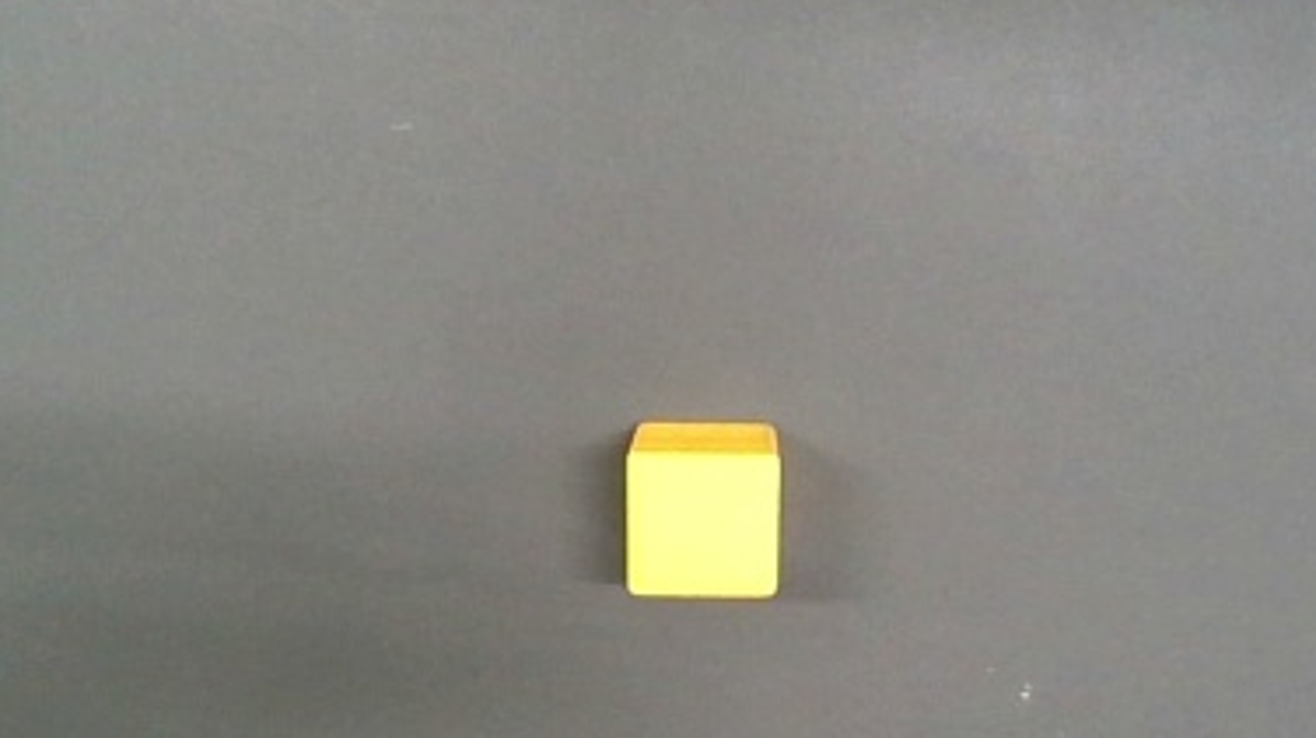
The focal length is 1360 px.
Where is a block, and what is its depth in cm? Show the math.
Location: (698, 477)
Edges: (628, 510), (778, 510)
Apparent size = 778 - 628 = 150 px
Real size ≈ 5.0 cm
Depth = focal length × real size / apparent size = 1360 × 5.0 / 150 = 45.3 cm
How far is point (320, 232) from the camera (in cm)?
47.5
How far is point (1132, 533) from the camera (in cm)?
50.5
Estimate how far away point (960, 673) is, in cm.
51.7
